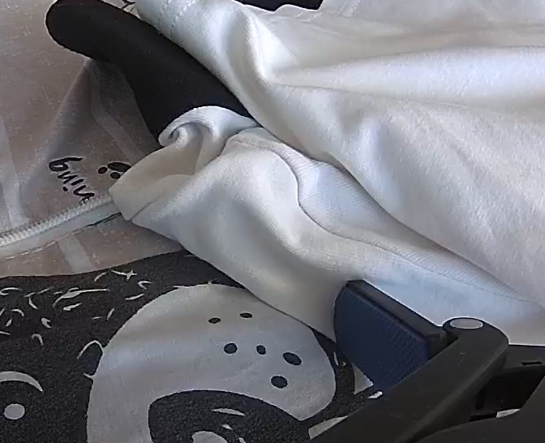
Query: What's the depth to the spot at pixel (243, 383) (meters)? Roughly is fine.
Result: about 0.14 m
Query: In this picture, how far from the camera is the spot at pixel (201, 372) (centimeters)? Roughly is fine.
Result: about 14 cm
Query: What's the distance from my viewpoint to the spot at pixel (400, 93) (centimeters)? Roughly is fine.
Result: about 18 cm
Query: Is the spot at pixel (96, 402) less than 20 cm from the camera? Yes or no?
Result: yes
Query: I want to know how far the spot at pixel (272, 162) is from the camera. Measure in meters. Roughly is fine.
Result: about 0.15 m
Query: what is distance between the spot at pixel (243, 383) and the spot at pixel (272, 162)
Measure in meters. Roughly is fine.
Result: about 0.05 m
